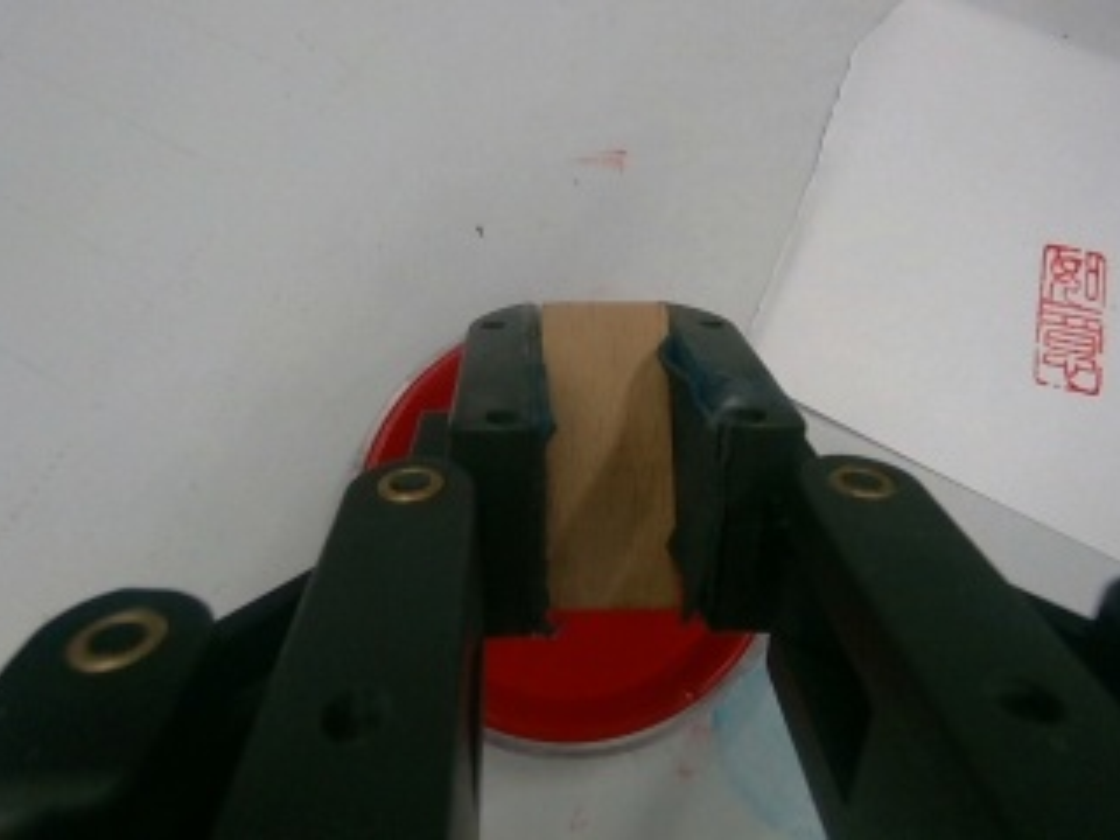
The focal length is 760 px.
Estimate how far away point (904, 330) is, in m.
0.156
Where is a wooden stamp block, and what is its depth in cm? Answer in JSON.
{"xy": [610, 456], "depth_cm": 9.8}
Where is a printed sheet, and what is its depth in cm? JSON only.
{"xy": [1041, 299], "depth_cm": 15.7}
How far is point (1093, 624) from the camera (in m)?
0.067
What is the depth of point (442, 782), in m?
0.047
